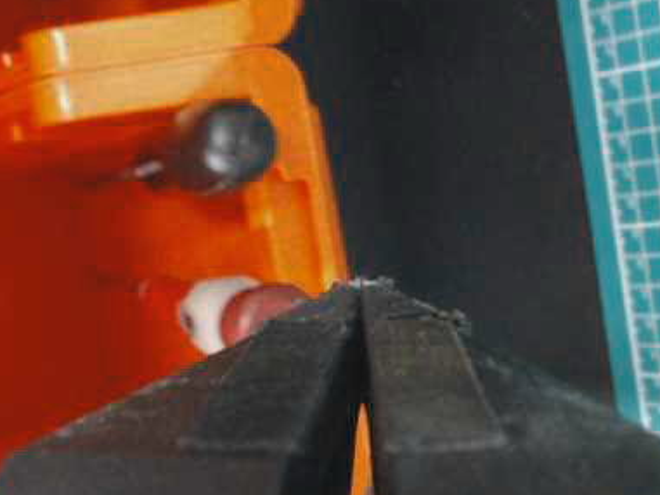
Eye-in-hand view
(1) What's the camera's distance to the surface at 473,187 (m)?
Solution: 0.420 m.
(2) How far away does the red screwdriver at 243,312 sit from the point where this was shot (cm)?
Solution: 21.9 cm.
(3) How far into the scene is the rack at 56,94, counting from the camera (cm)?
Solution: 23.6 cm.
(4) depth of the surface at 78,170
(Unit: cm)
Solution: 36.7 cm.
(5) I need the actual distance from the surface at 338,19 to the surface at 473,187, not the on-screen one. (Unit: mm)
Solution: 103 mm.
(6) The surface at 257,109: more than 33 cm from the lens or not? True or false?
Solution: False.
